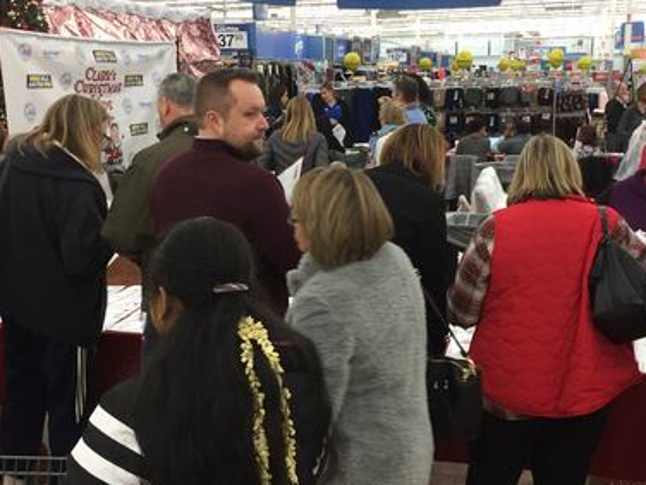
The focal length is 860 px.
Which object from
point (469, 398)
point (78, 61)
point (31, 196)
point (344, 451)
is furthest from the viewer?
point (78, 61)

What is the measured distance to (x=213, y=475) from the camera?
121cm

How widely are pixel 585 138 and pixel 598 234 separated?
608 centimetres

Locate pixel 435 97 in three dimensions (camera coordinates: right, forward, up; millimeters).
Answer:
(1301, 9912, 1672)

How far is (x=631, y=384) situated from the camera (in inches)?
96.9

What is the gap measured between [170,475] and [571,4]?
3516 centimetres

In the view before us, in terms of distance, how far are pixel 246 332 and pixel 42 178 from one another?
6.03ft

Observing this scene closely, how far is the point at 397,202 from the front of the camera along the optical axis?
99.1 inches

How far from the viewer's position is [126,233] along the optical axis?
2667 millimetres

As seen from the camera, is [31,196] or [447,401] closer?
[447,401]

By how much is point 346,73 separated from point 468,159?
6915 millimetres

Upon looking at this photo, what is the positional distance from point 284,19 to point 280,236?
83.5 feet

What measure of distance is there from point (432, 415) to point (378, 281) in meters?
0.59

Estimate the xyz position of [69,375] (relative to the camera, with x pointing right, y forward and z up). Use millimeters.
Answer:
(-903, 3090, -476)

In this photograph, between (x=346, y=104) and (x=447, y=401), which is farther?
(x=346, y=104)

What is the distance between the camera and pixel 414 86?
21.4 ft

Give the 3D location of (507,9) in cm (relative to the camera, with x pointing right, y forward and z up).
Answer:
(691, 3210, 869)

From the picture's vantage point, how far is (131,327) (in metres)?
3.28

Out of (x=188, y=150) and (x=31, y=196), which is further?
(x=31, y=196)

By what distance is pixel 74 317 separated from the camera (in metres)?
2.95

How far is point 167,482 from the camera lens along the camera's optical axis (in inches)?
48.1

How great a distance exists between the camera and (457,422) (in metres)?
2.23

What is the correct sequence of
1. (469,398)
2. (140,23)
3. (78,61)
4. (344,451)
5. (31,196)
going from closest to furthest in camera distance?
(344,451) < (469,398) < (31,196) < (78,61) < (140,23)
